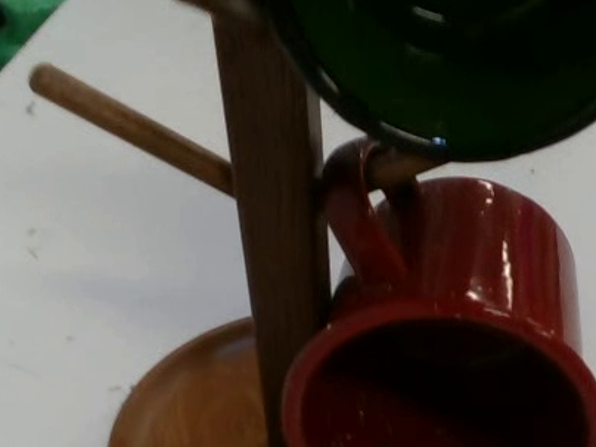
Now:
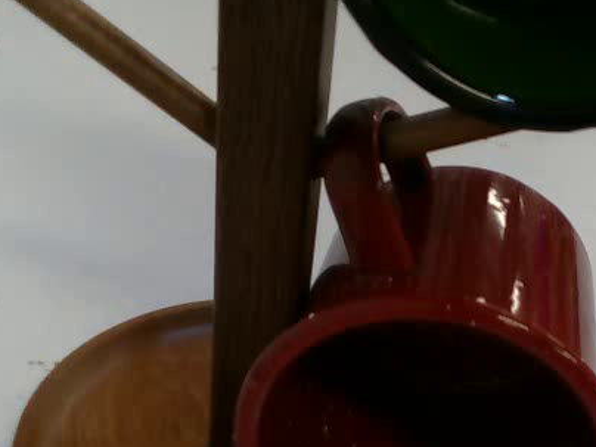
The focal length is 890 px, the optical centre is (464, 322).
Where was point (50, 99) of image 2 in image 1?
[90, 149]
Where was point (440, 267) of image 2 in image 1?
[429, 272]
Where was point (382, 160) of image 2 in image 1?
[371, 189]
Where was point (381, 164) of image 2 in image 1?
[372, 192]
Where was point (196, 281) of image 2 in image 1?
[240, 297]
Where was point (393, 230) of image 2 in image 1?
[386, 248]
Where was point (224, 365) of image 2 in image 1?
[269, 372]
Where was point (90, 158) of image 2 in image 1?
[133, 199]
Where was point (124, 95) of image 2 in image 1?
hidden
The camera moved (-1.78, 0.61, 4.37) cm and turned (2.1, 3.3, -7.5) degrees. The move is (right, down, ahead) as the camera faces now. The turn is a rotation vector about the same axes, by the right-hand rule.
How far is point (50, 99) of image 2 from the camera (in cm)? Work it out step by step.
In image 1: (90, 149)
Lens distortion: too large to triangulate
Estimated depth ≈ 47.6 cm
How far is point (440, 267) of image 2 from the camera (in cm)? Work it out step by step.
In image 1: (429, 272)
Lens distortion: small
Corrected for the turn = (429, 272) rotated by (-2.1, -3.3, 7.5) degrees = (382, 297)
Shift in x = 382 - 440 = -58 px
Pixels from centre = 382 - 464 = -82 px
Depth = (focal length · move right - pixels from centre · move ahead) / shift = (890 · (-1.78) - (-82) · 4.37) / (-58) = (-1584.2 - (-358.34)) / (-58) = -1225.86 / (-58) = 21.1 cm
